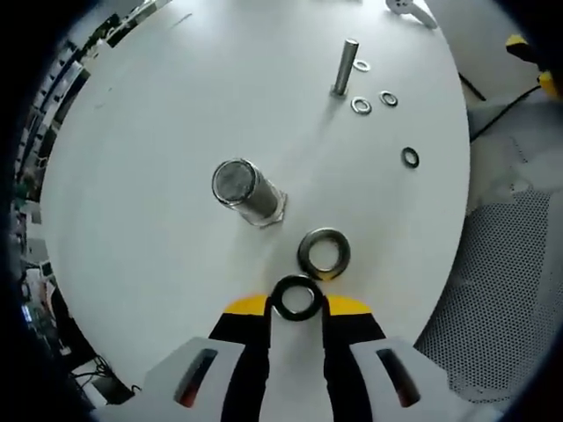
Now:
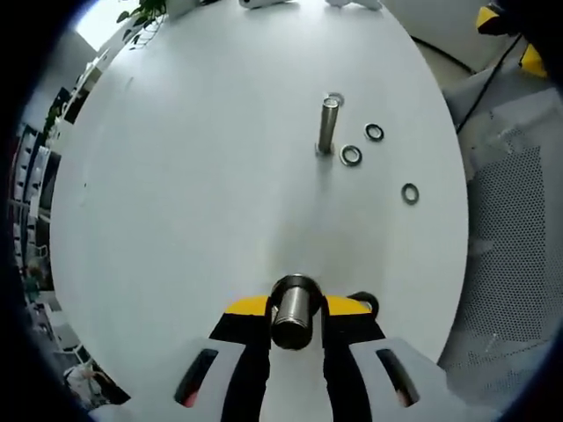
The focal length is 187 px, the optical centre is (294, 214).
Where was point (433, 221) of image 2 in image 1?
[429, 194]
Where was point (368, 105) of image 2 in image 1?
[390, 79]
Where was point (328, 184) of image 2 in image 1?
[333, 119]
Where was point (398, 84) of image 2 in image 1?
[424, 79]
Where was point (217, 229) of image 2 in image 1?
[216, 129]
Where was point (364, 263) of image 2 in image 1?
[348, 201]
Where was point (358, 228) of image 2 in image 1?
[351, 164]
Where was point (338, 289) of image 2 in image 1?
[312, 219]
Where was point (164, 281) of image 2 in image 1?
[144, 173]
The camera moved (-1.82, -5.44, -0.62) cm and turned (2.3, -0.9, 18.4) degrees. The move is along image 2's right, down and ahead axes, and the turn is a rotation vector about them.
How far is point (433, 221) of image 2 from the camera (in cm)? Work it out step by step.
In image 1: (429, 194)
Lens distortion: too large to triangulate
Estimated depth ~ 13.5 cm
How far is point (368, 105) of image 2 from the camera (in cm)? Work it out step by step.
In image 1: (390, 79)
Lens distortion: too large to triangulate
Estimated depth ~ 15.1 cm
